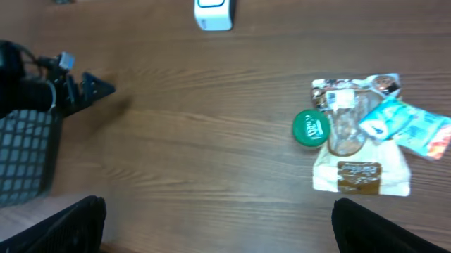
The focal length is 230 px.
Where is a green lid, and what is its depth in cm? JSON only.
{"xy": [311, 123], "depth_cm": 40.0}
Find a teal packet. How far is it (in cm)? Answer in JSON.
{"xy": [418, 128], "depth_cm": 38.1}
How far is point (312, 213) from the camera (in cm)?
44.4
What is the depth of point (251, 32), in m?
0.58
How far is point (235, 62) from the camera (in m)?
0.57
